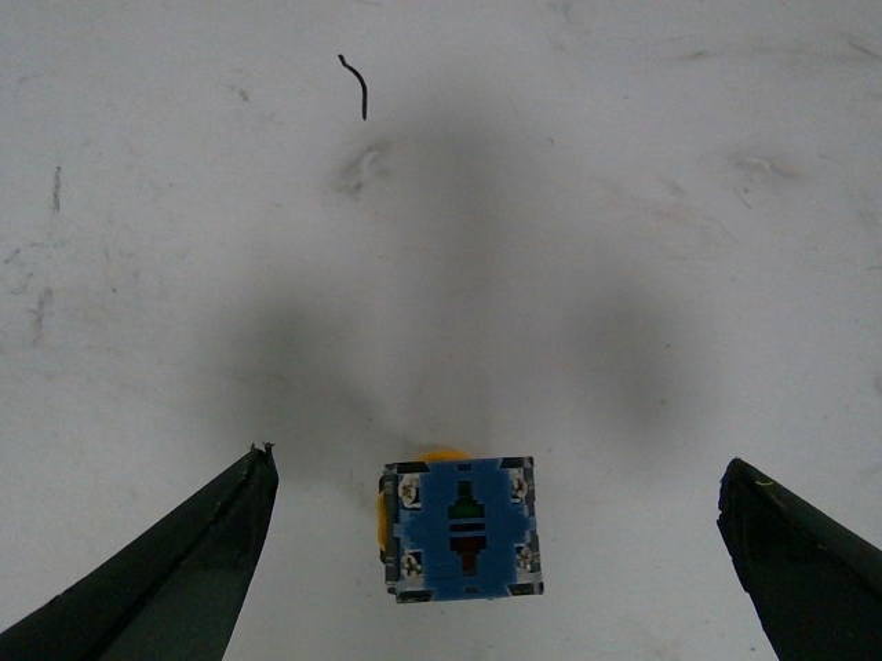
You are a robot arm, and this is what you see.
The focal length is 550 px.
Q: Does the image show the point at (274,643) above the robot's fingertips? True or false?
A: False
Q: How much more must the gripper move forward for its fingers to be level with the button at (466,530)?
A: 0.006 meters
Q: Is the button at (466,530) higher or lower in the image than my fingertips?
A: Lower
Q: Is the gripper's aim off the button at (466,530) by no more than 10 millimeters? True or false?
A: False
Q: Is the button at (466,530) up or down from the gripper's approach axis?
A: Down
